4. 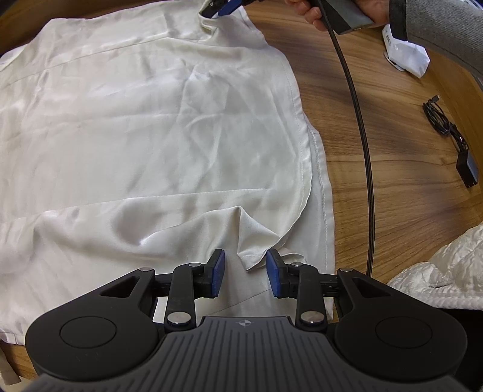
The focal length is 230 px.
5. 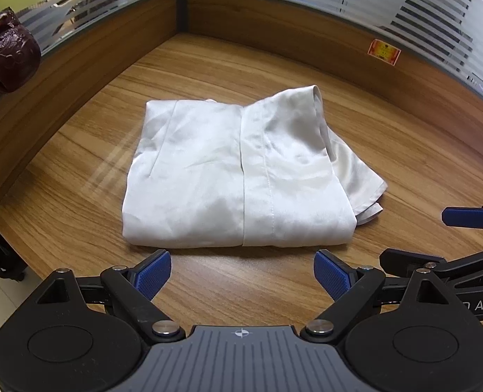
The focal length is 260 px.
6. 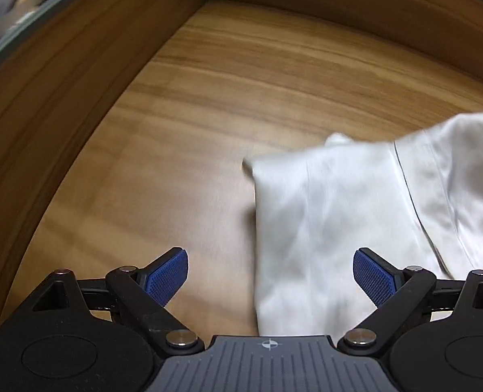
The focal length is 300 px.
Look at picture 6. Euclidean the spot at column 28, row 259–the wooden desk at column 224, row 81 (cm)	25.1
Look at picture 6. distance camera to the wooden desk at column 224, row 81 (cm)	29.6
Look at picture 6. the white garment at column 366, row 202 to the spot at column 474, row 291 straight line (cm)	14.5
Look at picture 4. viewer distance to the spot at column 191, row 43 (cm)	23.2
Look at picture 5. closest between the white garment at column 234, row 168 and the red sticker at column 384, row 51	white garment
